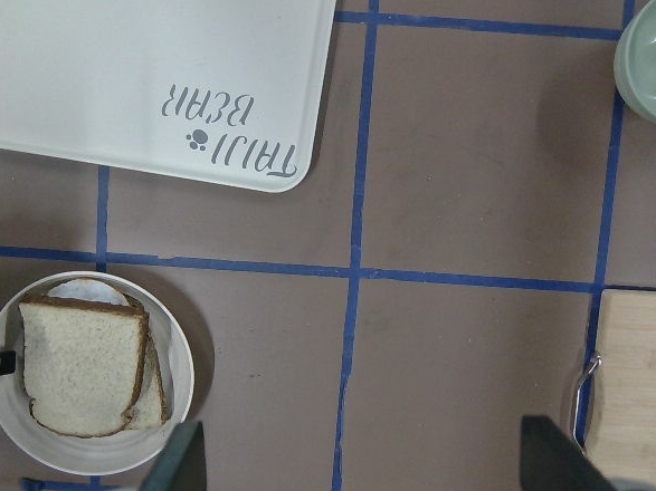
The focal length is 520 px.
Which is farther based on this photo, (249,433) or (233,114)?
(249,433)

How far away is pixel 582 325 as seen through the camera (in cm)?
51.1

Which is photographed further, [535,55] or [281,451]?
[281,451]

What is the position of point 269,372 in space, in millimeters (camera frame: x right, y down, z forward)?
(-58, 126, 515)

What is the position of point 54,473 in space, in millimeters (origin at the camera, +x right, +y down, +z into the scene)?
(-281, 235, 528)

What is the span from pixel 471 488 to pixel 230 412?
254 mm

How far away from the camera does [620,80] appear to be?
460mm

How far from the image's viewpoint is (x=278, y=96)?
483 mm

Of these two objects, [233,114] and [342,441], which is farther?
[342,441]

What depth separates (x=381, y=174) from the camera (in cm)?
49.4

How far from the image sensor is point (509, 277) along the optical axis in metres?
0.51

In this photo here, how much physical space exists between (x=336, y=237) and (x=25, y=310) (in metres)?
0.28

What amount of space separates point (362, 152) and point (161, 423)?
0.32 meters

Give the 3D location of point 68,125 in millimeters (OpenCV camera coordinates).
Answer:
(-244, -113, 485)

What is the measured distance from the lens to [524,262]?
504mm

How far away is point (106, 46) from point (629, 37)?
461 mm

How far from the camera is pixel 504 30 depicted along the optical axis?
48.1 centimetres

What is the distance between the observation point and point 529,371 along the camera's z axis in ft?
1.69

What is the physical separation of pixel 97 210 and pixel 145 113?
104mm

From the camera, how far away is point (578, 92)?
48.8 cm

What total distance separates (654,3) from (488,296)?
28.9 cm
